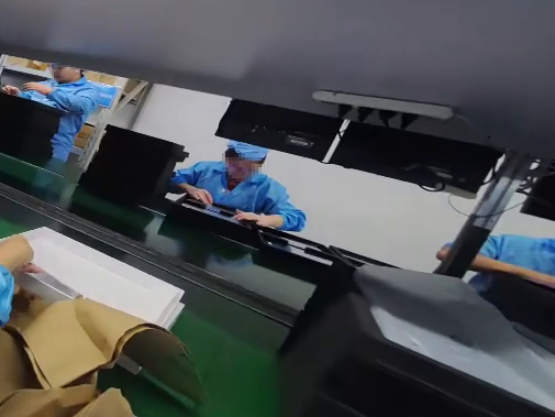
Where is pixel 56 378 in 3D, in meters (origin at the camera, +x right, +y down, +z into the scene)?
(-0.198, 0.216, 0.324)

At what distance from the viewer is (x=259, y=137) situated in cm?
124.3

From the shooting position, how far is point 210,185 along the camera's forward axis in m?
1.633

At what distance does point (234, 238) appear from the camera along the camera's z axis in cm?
144.2

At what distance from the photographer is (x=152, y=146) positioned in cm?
135.5

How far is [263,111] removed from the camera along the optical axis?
4.079 ft

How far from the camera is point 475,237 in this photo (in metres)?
1.382

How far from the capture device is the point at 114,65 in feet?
4.009

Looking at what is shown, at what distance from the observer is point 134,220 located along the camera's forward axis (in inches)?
62.08

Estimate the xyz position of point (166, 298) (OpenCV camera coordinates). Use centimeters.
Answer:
(-16.9, 19.3, 58.7)

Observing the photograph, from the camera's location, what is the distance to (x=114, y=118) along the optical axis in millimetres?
2214

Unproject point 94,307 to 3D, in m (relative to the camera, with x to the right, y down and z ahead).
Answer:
(-0.206, 0.164, 0.408)
